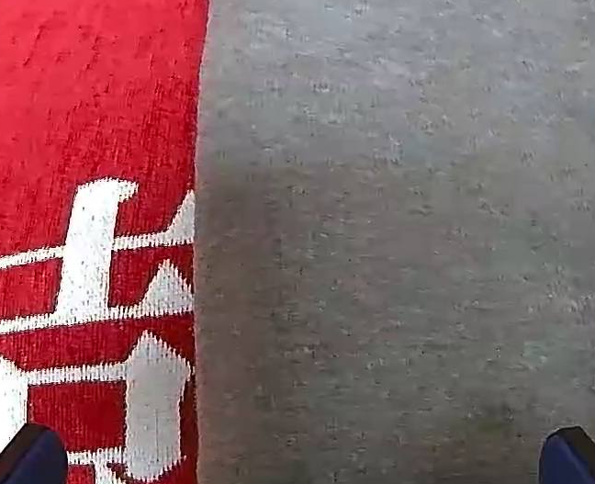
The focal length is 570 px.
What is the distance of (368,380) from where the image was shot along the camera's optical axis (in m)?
0.14

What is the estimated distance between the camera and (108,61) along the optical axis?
248 mm

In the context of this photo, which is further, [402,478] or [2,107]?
[2,107]

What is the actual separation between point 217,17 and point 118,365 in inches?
5.28

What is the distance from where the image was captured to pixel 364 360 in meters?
0.14

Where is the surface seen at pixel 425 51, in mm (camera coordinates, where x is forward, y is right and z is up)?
(181, 43, 65)

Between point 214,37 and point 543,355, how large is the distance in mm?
157

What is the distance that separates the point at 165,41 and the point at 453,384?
199 mm

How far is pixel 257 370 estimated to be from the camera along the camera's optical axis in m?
0.15

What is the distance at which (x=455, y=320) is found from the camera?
0.466ft

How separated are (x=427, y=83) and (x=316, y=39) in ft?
0.14

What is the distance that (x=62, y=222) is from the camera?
0.675 ft

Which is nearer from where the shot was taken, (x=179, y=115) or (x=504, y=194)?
(x=504, y=194)

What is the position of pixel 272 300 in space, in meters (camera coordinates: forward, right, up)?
(0.155, -0.007, -0.016)

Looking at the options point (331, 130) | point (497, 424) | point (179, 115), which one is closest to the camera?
point (497, 424)

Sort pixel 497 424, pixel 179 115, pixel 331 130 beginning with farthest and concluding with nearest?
pixel 179 115, pixel 331 130, pixel 497 424

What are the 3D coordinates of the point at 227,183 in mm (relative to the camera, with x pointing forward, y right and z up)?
(174, -22, 18)

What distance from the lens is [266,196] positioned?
16.8 cm

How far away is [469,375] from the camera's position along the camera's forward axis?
0.445 ft

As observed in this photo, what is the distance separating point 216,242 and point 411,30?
10.1 cm

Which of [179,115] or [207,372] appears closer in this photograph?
[207,372]

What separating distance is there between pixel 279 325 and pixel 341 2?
123 mm

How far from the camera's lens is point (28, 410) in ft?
0.58
